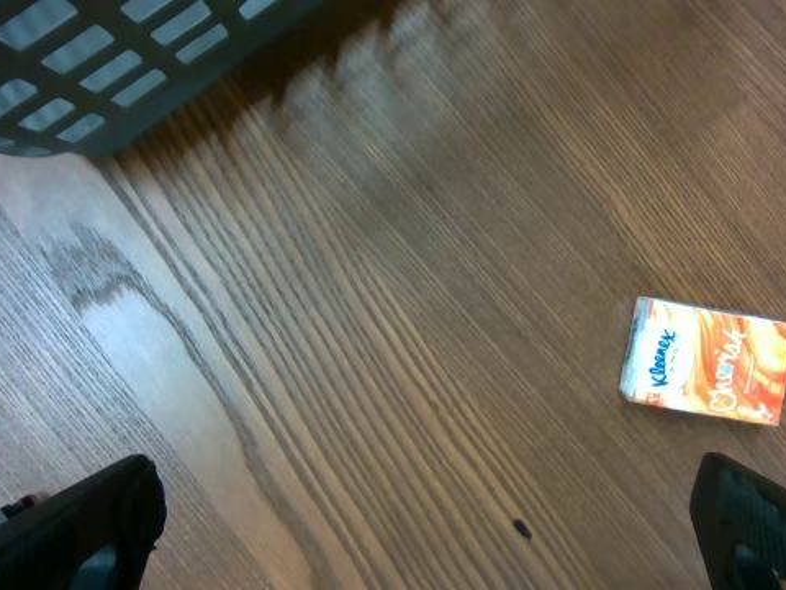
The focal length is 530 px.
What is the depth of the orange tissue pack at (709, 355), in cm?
25.5
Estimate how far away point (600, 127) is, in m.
0.29
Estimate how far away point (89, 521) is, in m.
0.08
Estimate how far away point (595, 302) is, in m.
0.29
